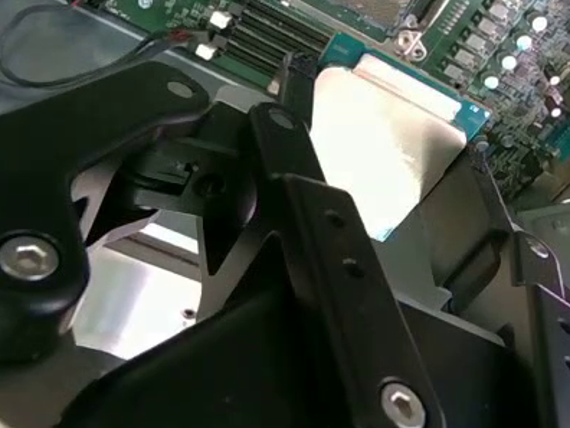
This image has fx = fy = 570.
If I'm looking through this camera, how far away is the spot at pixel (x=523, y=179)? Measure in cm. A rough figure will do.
About 36 cm
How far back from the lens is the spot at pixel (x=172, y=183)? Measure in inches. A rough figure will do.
About 4 in
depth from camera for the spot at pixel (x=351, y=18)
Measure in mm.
About 303 mm
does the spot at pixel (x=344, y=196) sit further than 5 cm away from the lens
Yes
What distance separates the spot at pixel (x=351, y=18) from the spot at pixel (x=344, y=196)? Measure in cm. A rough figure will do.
About 23 cm
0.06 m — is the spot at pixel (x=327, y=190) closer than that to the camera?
No
